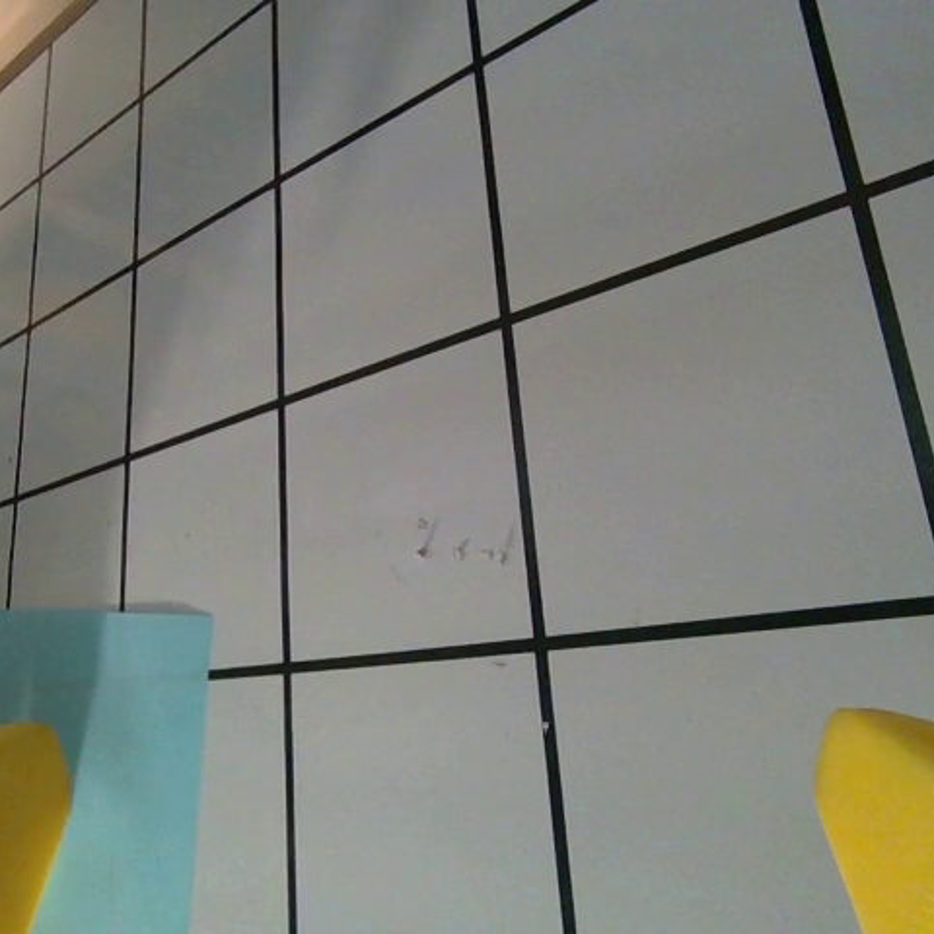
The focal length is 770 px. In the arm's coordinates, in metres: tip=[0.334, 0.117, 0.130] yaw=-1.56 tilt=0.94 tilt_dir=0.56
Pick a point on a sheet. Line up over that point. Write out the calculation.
Sheet: at (88, 759)
Going straight down, the gripper lands at: (718, 729)
Offset right in the image ≈ -0.265 m
Offset up in the image ≈ -0.014 m
Image right, in the arm's axes = (cos(yaw), sin(yaw)) = (cos(-1.56), sin(-1.56)) = (0.011, -1.000)
Image up, in the arm's axes = (-sin(yaw), cos(yaw)) = (1.000, 0.011)
Move = offset right × image right + offset up × image up = -0.265 × (0.011, -1.000) + (-0.014) × (1.000, 0.011) = (-0.017, 0.265) m
New position = tip + move = (0.334, 0.117) + (-0.017, 0.265) = (0.317, 0.382) m
Distance to move = √((-0.017)² + 0.265²) = 0.266 m
Lined up to begin with (within 0.02 m)? 0.266 ≥ 0.02, so no
